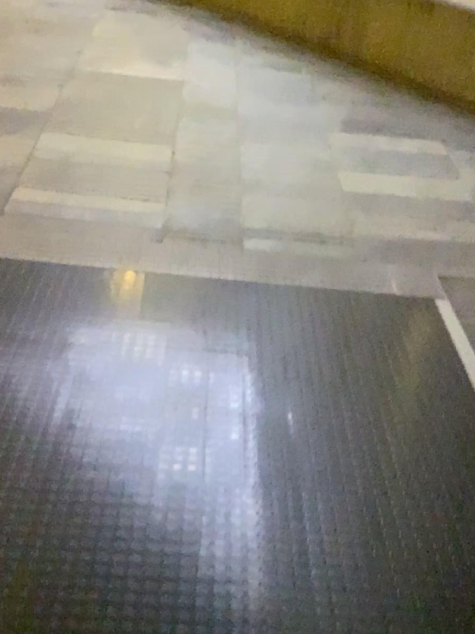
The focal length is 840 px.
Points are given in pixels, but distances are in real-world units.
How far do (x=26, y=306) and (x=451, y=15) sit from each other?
11.2 ft

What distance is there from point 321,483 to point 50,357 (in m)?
0.87

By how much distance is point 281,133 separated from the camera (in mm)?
4288

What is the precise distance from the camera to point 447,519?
1936 mm

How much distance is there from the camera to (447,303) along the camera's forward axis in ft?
9.77

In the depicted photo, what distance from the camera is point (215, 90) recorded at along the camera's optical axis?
479cm

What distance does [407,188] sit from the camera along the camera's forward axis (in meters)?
3.89

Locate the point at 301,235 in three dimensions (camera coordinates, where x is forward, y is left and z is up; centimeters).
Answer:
(334, -25, 32)

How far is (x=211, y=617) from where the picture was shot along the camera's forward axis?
63.4 inches

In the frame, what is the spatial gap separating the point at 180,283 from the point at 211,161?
117 cm

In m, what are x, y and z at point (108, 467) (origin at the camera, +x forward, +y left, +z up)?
(1.98, 0.30, -0.36)

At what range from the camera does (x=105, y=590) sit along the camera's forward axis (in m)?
1.64

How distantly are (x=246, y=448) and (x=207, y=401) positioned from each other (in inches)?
8.7

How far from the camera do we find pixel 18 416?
211cm

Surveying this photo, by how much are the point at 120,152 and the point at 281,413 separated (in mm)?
1994

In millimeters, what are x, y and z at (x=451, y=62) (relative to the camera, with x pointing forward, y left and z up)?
(4944, -1238, 1468)

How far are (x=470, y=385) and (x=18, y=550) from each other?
1.40 meters

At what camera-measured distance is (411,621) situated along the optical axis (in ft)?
5.44
